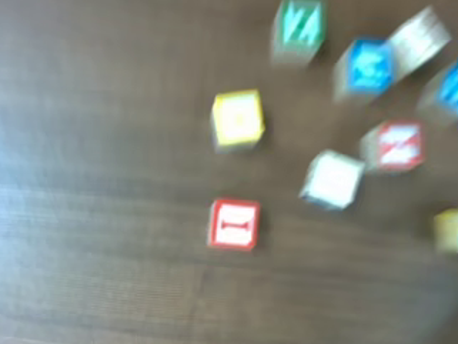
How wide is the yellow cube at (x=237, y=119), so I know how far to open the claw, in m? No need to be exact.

0.03

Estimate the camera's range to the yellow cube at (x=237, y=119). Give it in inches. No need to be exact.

12

